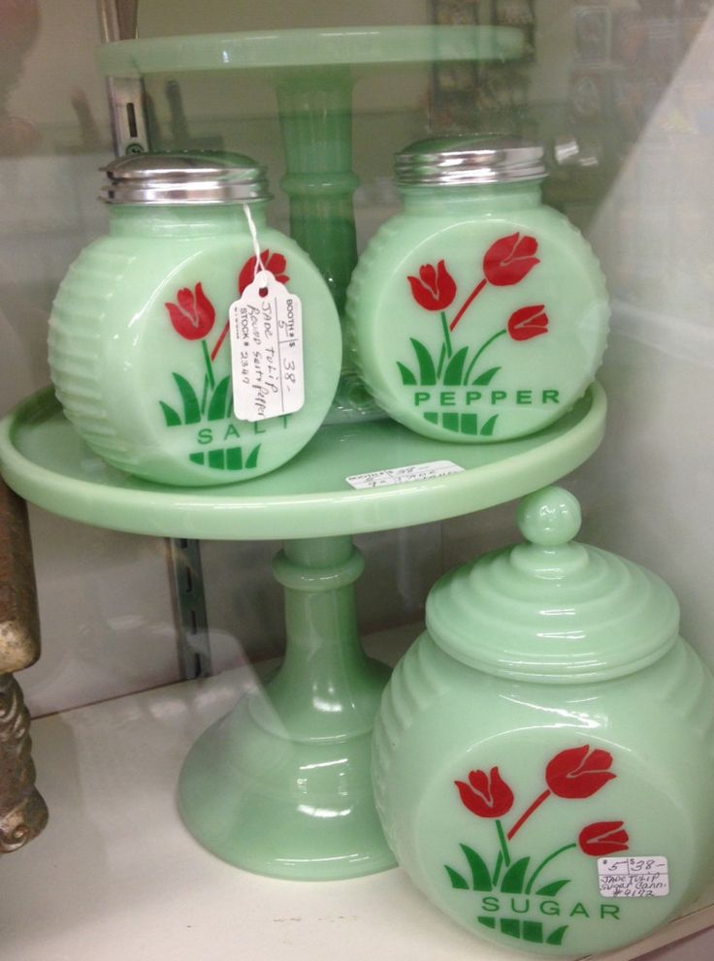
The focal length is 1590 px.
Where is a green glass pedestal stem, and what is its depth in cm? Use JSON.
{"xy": [325, 195], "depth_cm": 70.8}
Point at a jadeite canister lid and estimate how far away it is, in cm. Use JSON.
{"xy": [552, 605], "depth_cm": 63.8}
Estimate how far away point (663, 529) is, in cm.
73.4
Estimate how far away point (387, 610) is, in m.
0.879
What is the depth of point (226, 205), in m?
0.622
